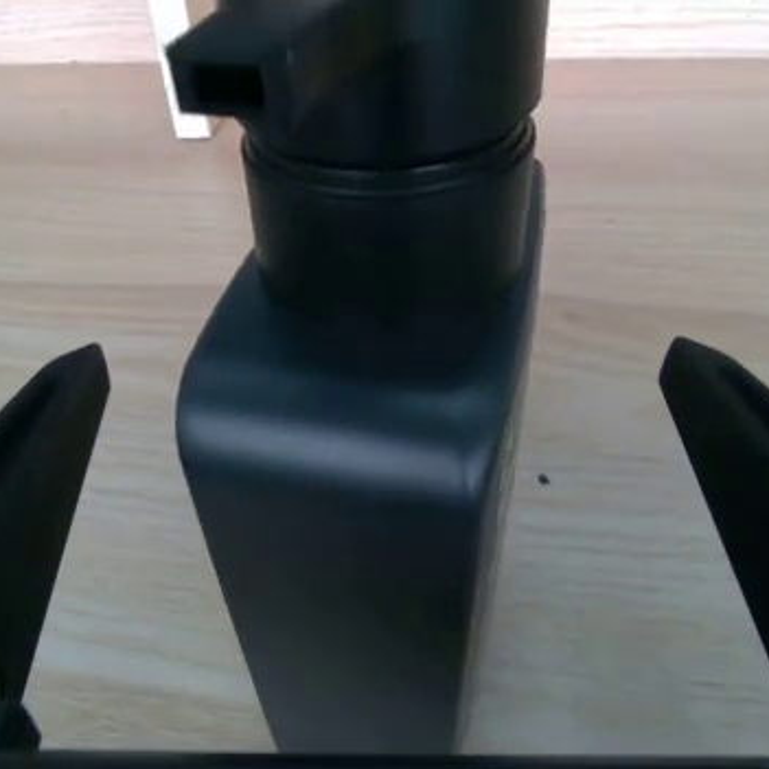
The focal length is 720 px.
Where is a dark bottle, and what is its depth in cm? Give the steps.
Position in the image: (351, 391)
Edges: (182, 376), (522, 376)
Apparent size = 522 - 182 = 340 px
True size ~ 3.7 cm
Depth = focal length * true size / apparent size = 720 * 3.7 / 340 = 7.8 cm
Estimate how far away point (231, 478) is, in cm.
7.8
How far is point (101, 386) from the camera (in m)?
0.117
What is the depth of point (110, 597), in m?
0.181
